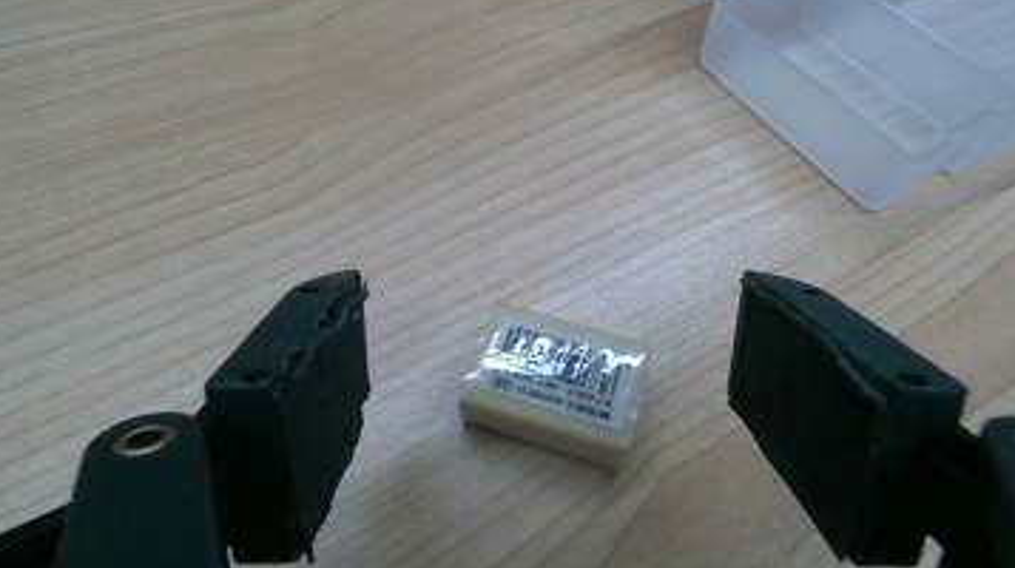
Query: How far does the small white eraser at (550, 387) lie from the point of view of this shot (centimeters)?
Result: 11.5 centimeters.
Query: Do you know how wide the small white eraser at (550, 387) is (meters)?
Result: 0.031 meters.
